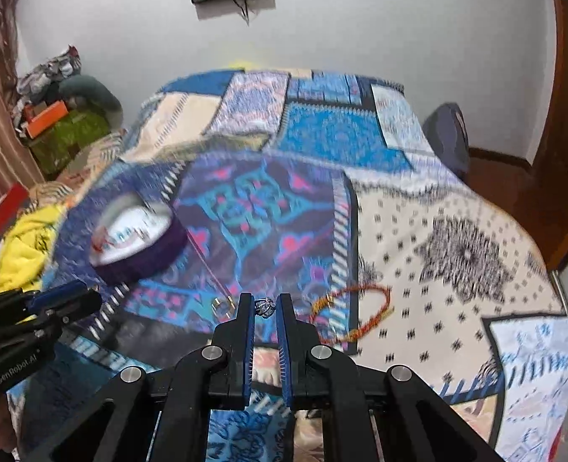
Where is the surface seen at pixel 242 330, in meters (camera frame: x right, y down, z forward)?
(-0.015, 0.036, 0.089)

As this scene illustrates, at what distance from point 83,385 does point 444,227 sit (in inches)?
13.51

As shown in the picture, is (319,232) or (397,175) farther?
(397,175)

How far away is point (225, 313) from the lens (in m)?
0.201

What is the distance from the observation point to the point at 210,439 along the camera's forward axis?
0.121 meters

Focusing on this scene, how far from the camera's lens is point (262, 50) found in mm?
1132

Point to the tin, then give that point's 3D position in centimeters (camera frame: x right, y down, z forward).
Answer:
(143, 250), at (-12.3, 1.7, 20.4)

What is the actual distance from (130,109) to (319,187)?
5.541 feet

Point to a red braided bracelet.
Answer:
(353, 309)

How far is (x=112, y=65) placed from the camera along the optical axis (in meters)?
1.126

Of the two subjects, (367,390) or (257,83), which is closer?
(367,390)

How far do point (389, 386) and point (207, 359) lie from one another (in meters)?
0.056

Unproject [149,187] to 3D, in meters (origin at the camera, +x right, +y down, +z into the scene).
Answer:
(-0.167, -0.056, 0.291)

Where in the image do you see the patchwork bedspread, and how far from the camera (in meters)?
(458,255), 0.181 meters

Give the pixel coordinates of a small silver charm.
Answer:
(265,307)

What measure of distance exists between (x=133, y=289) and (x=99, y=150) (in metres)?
1.008

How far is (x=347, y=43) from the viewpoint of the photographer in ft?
3.482

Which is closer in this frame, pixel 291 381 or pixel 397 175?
pixel 291 381

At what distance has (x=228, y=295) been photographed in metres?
0.213

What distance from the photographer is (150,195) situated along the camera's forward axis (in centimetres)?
28.5

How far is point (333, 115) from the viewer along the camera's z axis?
0.558 metres

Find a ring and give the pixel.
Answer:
(223, 307)
